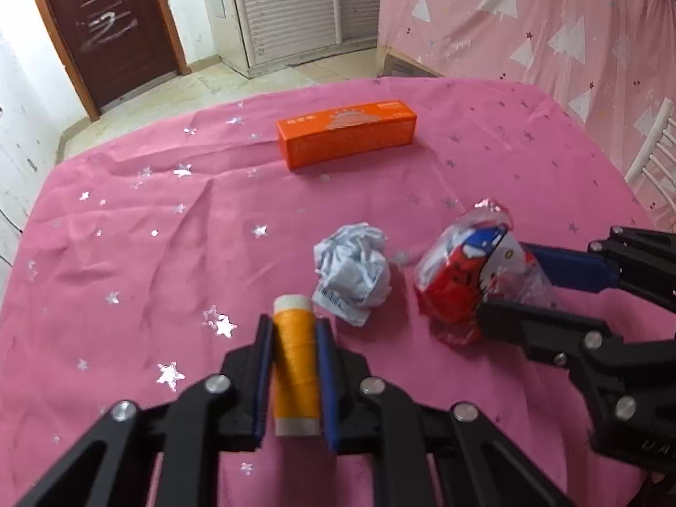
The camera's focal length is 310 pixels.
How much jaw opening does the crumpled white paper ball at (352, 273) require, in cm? approx. 2.9 cm
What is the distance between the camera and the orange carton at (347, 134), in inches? approx. 6.9 in
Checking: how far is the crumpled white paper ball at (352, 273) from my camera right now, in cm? approx. 11.6 cm
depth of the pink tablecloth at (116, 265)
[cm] approx. 16.1 cm
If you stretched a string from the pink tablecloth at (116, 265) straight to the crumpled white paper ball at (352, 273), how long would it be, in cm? approx. 13.6 cm
